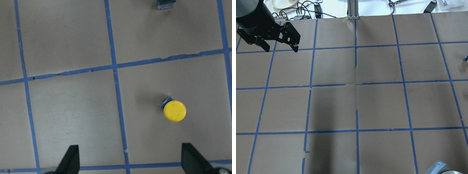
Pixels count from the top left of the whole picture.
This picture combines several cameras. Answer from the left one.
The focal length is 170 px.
Question: Can you see if the upright yellow button at column 174, row 110 is left of the fingertips?
Answer: no

Question: Would the gripper still be short of the upright yellow button at column 174, row 110 after advancing 20 cm in the direction it points?
Answer: no

